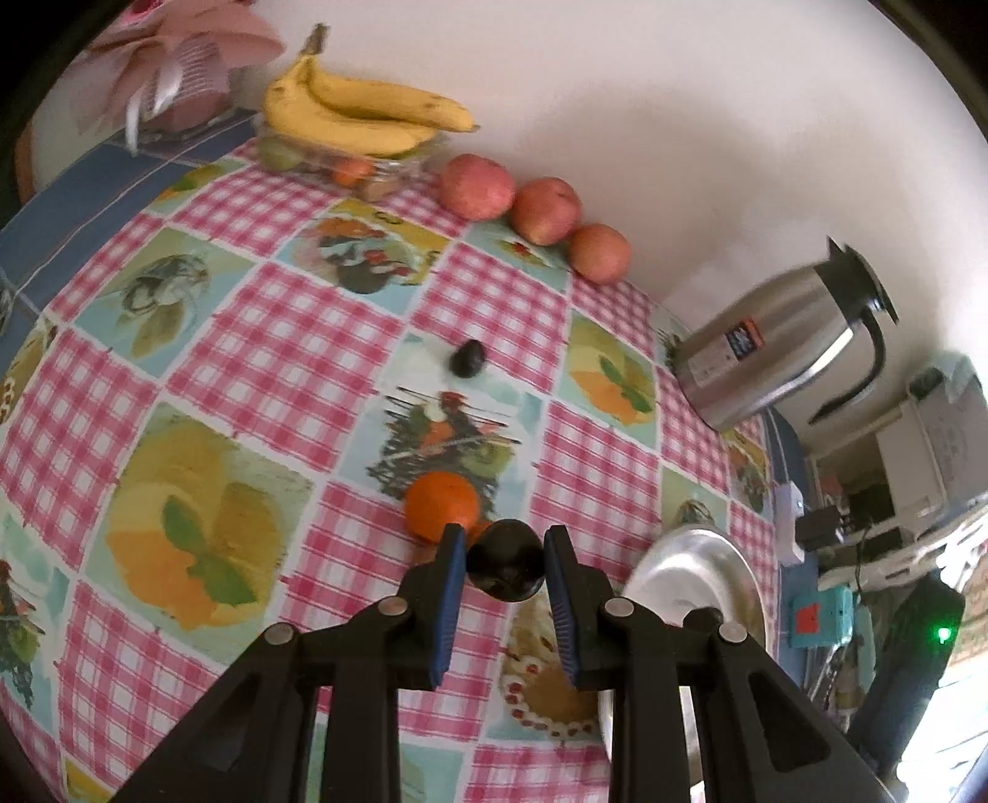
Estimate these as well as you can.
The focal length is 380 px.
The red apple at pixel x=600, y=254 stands 5.5 centimetres high.
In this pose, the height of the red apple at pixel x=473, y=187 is 5.8 centimetres.
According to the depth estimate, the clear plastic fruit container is 27.3 centimetres from the camera.
